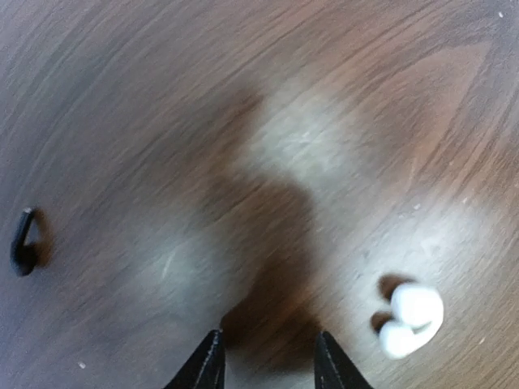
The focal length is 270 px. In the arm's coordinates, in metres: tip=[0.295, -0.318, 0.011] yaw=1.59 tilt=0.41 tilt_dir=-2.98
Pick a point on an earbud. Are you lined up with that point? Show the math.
Earbud: at (417, 304)
Where the gripper would land: (269, 341)
Error right in the picture ≈ 0.053 m
Error up in the picture ≈ 0.017 m
Picture right, in the arm's axes = (cos(yaw), sin(yaw)) = (cos(1.59), sin(1.59)) = (-0.019, 1.000)
Picture up, in the arm's axes = (-sin(yaw), cos(yaw)) = (-1.000, -0.019)
Move = error right × picture right + error up × picture up = 0.053 × (-0.019, 1.000) + 0.017 × (-1.000, -0.019) = (-0.018, 0.053) m
Goal = tip + move = (0.295, -0.318) + (-0.018, 0.053) = (0.277, -0.265) m
Length of the move = √((-0.018)² + 0.053²) = 0.056 m
Lined up (within 0.02 m)? 0.056 ≥ 0.02, so no
